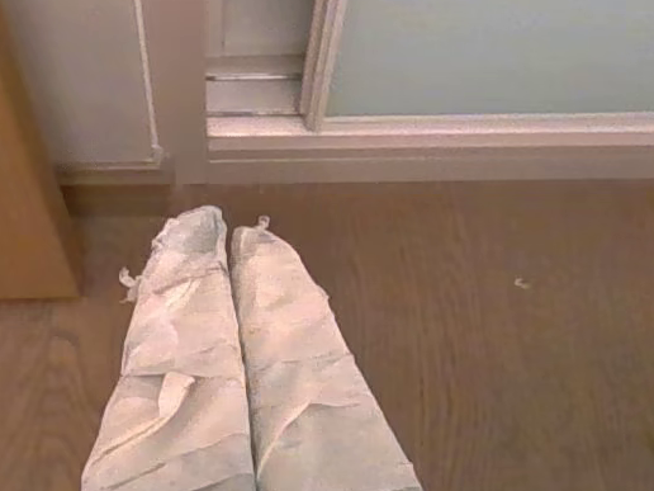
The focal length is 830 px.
[INFO] line length the surface at 254,163 to the silver bottom track at 596,132: 31.3cm
[INFO] depth of the surface at 351,122: 80.4cm
[INFO] depth reading for the silver bottom track at 596,132: 83.3cm
[INFO] farther from viewpoint the surface at 24,17 vs the surface at 515,19: the surface at 515,19
[INFO] the surface at 335,267 z-depth: 80.4cm
